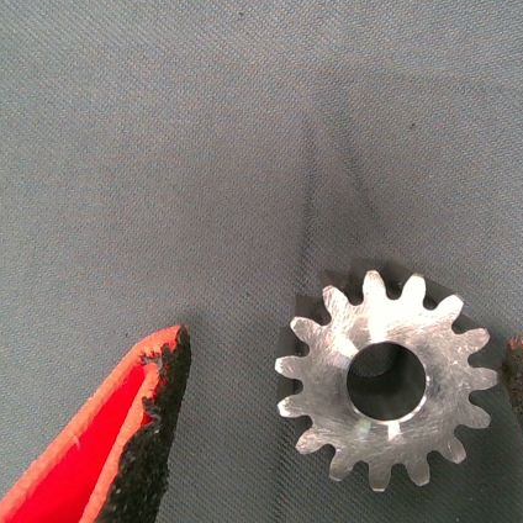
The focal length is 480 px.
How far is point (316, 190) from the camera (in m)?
0.114
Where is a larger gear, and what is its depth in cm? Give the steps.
Pixel: (384, 442)
Endpoints: (369, 271), (398, 463)
Size in pixels = √((398 - 369)² + (463 - 271)²) = 194 px
Real size ≈ 3.7 cm
Distance from the camera = focal length × real size / size in pixels = 480 × 3.7 / 194 = 9.2 cm
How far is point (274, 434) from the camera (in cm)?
11.7
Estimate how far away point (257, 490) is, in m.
0.118
